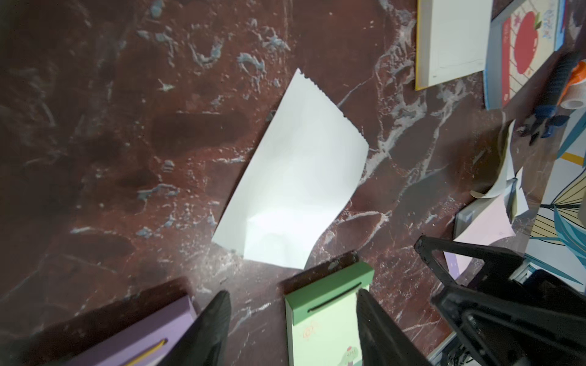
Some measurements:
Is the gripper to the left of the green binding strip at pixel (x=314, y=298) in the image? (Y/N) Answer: Y
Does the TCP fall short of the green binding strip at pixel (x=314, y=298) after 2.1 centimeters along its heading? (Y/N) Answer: Y
